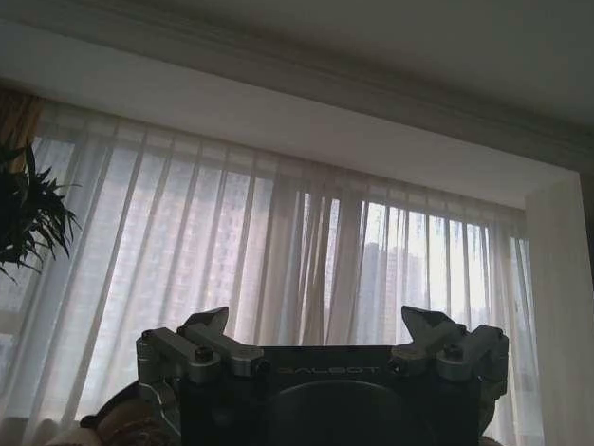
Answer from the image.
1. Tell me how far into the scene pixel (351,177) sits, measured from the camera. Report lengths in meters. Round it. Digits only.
2.9
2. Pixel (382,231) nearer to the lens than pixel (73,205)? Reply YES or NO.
NO.
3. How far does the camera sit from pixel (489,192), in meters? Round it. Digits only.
2.7
